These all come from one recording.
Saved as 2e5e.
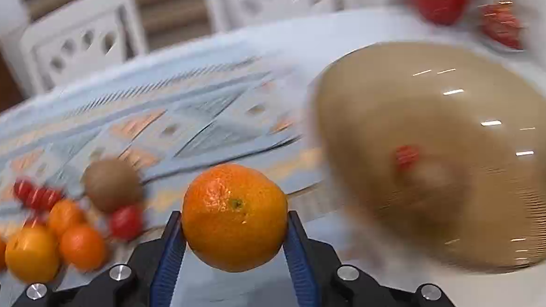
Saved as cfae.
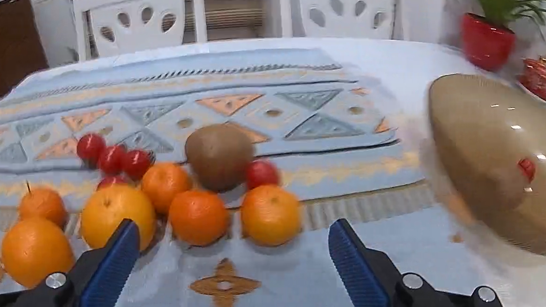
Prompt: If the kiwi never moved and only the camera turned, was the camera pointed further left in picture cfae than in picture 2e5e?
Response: yes

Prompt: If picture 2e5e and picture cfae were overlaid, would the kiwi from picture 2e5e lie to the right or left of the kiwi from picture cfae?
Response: left

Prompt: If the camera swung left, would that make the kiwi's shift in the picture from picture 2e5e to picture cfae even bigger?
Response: yes

